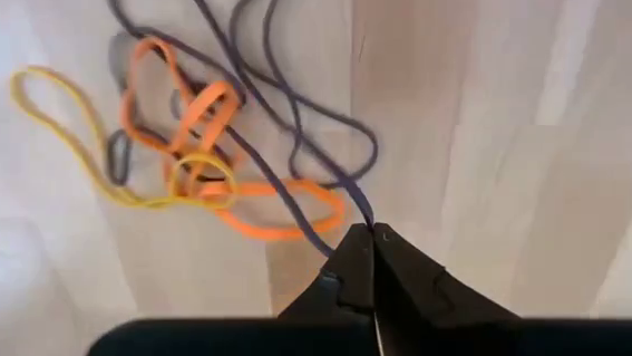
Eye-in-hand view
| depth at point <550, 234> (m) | 0.18 |
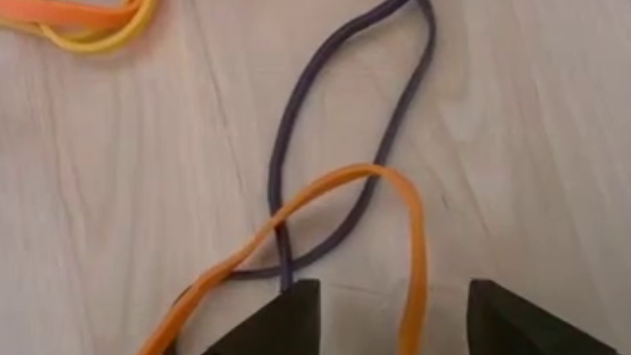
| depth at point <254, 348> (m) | 0.07 |
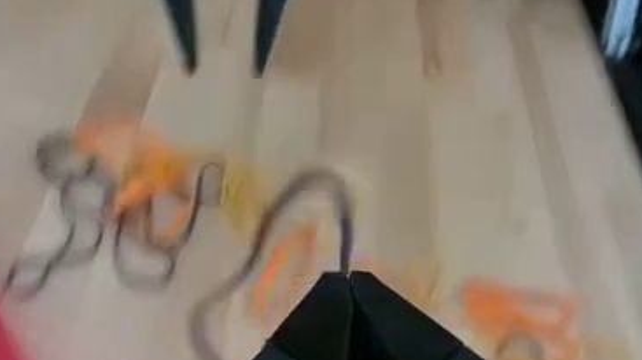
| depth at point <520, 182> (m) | 0.47 |
